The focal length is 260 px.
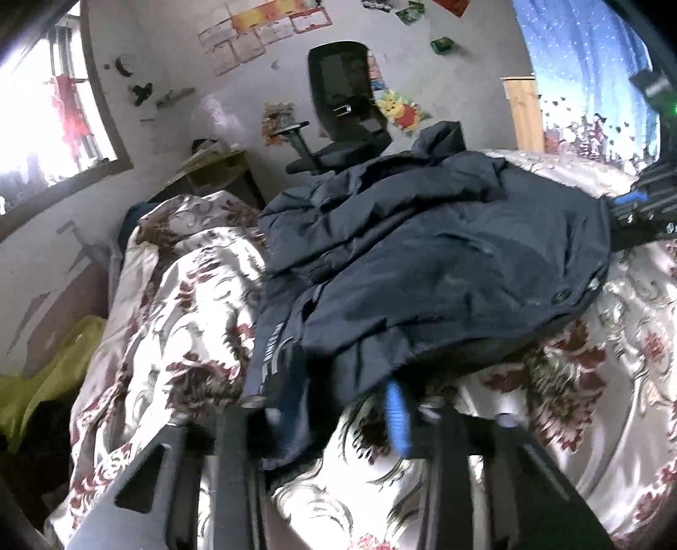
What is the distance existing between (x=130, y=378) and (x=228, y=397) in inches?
10.57

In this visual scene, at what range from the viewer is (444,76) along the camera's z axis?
1473mm

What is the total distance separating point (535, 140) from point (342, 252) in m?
1.53

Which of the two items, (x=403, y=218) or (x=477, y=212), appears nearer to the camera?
(x=477, y=212)

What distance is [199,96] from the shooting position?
1331 mm

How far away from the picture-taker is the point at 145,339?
381 millimetres

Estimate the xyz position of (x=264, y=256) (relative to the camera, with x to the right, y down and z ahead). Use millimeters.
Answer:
(-159, -61, 531)

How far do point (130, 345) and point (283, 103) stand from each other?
1840 millimetres

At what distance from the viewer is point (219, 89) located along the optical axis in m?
1.35

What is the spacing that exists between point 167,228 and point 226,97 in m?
1.55

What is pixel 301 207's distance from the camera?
0.54 meters

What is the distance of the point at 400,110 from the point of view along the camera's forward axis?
1.64 metres

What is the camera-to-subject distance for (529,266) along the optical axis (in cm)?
20.1

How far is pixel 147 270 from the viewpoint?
513 millimetres

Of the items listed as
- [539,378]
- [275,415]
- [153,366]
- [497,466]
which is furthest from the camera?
[153,366]

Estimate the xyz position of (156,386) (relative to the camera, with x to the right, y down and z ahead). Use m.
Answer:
(-0.195, 0.109, 0.209)

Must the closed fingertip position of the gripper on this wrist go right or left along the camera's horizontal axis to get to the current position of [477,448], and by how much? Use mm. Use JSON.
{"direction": "right", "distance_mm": 45}

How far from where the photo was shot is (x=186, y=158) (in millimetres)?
1453

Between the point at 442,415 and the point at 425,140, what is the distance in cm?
54.9

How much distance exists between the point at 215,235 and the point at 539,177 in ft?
2.25

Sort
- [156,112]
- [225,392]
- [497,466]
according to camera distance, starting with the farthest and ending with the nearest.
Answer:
1. [156,112]
2. [225,392]
3. [497,466]

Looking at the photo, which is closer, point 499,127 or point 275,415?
point 275,415

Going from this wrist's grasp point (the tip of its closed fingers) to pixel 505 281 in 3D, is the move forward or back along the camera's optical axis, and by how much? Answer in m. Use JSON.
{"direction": "forward", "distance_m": 0.066}

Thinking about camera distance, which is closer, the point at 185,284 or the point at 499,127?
the point at 185,284

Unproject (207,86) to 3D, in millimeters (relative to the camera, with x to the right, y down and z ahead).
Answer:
(-978, -1472, 1305)

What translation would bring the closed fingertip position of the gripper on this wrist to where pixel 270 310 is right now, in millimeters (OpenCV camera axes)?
(-85, -3, 178)

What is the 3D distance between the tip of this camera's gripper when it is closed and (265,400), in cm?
5.4
